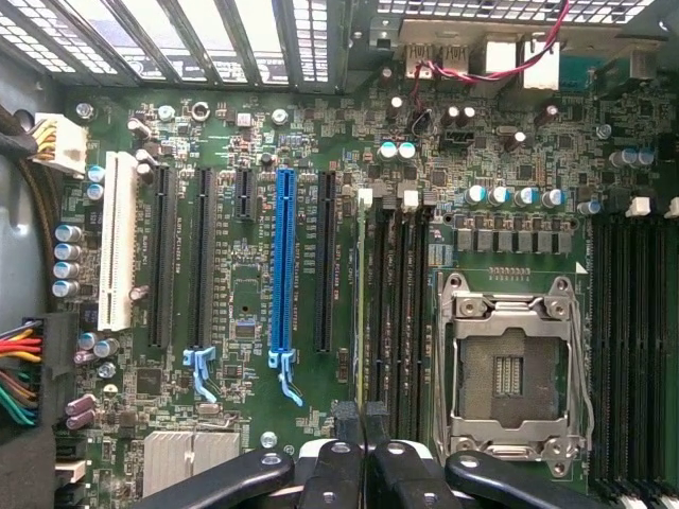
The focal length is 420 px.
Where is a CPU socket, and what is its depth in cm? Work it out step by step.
Location: (515, 365)
Edge pixels: (435, 371), (584, 377)
Size in the image = sqrt((584 - 435)^2 + (377 - 371)^2) = 149 px
Real size: about 7.9 cm
Depth = focal length * real size / size in the image = 420 * 7.9 / 149 = 22.3 cm
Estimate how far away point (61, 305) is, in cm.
21.2
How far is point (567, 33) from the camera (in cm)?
19.1
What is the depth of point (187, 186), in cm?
21.7
